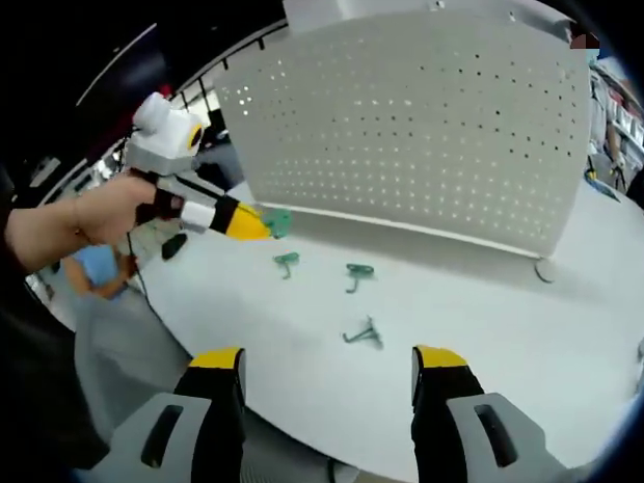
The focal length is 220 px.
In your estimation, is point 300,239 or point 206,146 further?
point 206,146

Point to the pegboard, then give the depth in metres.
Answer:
(407, 125), 0.272 metres

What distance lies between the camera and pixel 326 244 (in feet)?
1.335

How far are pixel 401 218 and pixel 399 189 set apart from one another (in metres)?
0.061

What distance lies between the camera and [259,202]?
588 mm

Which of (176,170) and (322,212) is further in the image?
(322,212)

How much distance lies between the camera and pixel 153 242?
0.616 m

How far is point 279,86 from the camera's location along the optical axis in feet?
1.062

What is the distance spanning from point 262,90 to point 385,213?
342 millimetres

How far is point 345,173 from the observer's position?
1.277 feet

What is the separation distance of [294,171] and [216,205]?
0.928 feet

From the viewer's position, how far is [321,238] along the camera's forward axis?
0.425 meters

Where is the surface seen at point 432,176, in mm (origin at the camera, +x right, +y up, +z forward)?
(172, 104, 304)

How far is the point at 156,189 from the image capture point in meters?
0.160

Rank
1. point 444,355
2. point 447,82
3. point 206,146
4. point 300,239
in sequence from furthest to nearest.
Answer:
1. point 206,146
2. point 300,239
3. point 447,82
4. point 444,355

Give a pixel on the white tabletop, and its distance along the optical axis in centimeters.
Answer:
[480,332], 21.0 centimeters

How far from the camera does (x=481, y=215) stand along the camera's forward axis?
0.291 metres

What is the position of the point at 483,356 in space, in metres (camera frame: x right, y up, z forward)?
(0.195, -0.139, 0.185)

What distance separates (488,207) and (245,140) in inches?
20.25
